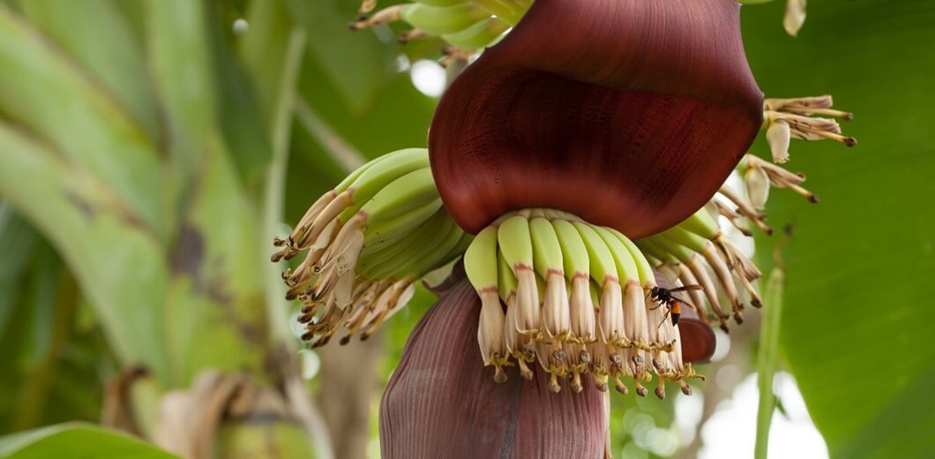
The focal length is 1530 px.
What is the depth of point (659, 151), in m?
1.056
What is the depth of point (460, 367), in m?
1.027
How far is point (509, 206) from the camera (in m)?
1.079
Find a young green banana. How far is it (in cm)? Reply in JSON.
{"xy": [522, 270], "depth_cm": 103.6}
